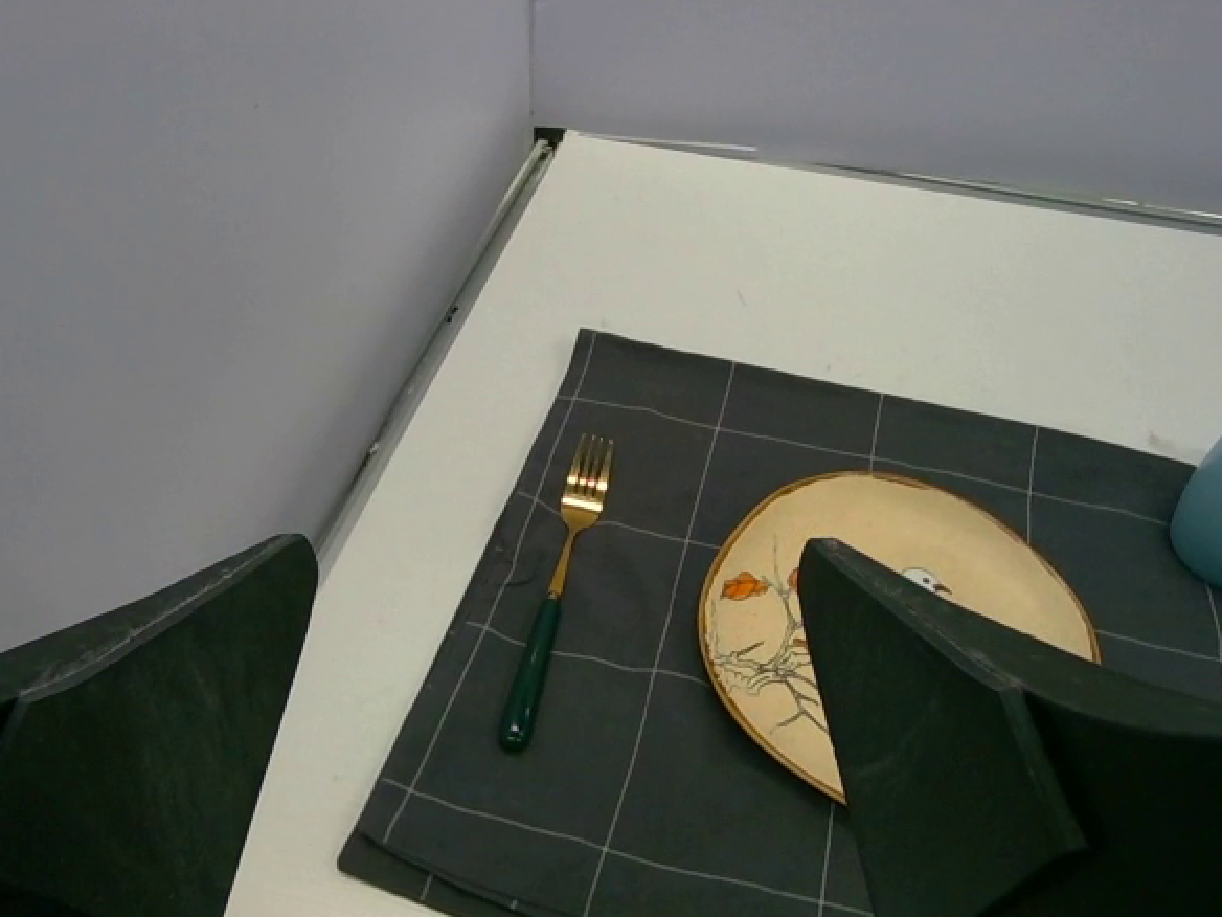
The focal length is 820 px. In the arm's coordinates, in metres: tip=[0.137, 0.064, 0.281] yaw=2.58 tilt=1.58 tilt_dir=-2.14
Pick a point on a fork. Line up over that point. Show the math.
Fork: at (589, 474)
Spot straight below the gripper: (581, 893)
Error right in the image ≈ 0.004 m
Error up in the image ≈ 0.230 m
Image right, in the arm's axes = (cos(yaw), sin(yaw)) = (cos(2.58), sin(2.58)) = (-0.846, 0.533)
Image up, in the arm's axes = (-sin(yaw), cos(yaw)) = (-0.533, -0.846)
Move = error right * image right + error up * image up = 0.004 * (-0.846, 0.533) + 0.230 * (-0.533, -0.846) = (-0.126, -0.192) m
New position = tip + move = (0.137, 0.064) + (-0.126, -0.192) = (0.011, -0.128) m
Length of the move = sqrt((-0.126)^2 + (-0.192)^2) = 0.230 m
Already lined up (within 0.02 m)? 0.230 >= 0.02, so no
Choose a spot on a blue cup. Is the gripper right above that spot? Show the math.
Blue cup: at (1216, 528)
Spot straight below the gripper: (581, 893)
Error right in the image ≈ 0.342 m
Error up in the image ≈ 0.168 m
Image right, in the arm's axes = (cos(yaw), sin(yaw)) = (cos(2.58), sin(2.58)) = (-0.846, 0.533)
Image up, in the arm's axes = (-sin(yaw), cos(yaw)) = (-0.533, -0.846)
Move = error right * image right + error up * image up = 0.342 * (-0.846, 0.533) + 0.168 * (-0.533, -0.846) = (-0.379, 0.040) m
New position = tip + move = (0.137, 0.064) + (-0.379, 0.040) = (-0.242, 0.104) m
Length of the move = sqrt((-0.379)^2 + 0.040^2) = 0.381 m
Lined up (within 0.02 m)? 0.381 >= 0.02, so no
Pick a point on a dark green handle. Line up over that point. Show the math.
Dark green handle: at (528, 683)
Spot straight below the gripper: (581, 893)
Error right in the image ≈ -0.027 m
Error up in the image ≈ 0.096 m
Image right, in the arm's axes = (cos(yaw), sin(yaw)) = (cos(2.58), sin(2.58)) = (-0.846, 0.533)
Image up, in the arm's axes = (-sin(yaw), cos(yaw)) = (-0.533, -0.846)
Move = error right * image right + error up * image up = -0.027 * (-0.846, 0.533) + 0.096 * (-0.533, -0.846) = (-0.028, -0.096) m
New position = tip + move = (0.137, 0.064) + (-0.028, -0.096) = (0.109, -0.032) m
Length of the move = sqrt((-0.028)^2 + (-0.096)^2) = 0.100 m
Already lined up (within 0.02 m)? 0.100 >= 0.02, so no
